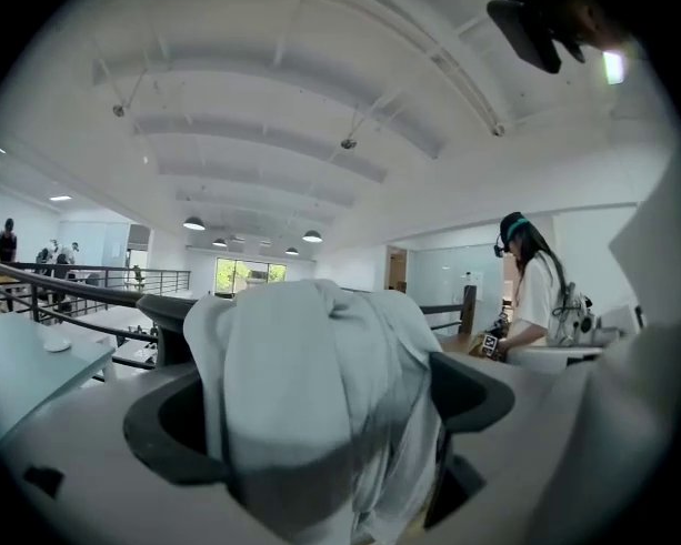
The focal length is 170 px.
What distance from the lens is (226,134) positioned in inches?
82.72

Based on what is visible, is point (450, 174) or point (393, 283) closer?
point (450, 174)

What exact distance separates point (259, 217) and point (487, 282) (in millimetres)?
6240

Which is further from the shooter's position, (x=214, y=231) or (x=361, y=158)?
(x=214, y=231)

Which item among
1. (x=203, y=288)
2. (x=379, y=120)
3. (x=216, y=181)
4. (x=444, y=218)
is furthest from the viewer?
(x=203, y=288)

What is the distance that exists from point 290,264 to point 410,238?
451.1 cm

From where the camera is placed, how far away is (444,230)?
8.471ft

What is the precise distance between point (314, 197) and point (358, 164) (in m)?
1.477

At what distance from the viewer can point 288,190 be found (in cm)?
377.6

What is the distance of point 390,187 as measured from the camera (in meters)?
3.378

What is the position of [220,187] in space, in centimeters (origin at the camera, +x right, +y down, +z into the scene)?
(-295.6, -213.1, 333.9)

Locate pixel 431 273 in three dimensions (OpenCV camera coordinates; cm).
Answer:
(231.5, 2.8, 397.9)

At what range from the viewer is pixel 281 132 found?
227.8cm

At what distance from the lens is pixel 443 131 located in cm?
191.0

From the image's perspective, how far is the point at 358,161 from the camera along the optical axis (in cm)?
296.5

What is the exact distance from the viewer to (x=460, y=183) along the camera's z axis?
2.239m

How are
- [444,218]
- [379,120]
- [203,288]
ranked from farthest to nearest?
[203,288] → [444,218] → [379,120]

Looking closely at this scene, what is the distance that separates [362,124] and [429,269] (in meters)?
3.501

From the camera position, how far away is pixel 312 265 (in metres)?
6.372

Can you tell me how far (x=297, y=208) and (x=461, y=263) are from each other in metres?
4.519

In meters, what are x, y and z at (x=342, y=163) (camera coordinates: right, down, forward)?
(0.055, -2.207, 3.046)

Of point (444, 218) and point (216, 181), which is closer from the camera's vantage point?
point (444, 218)

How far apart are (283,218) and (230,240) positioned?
224.5cm
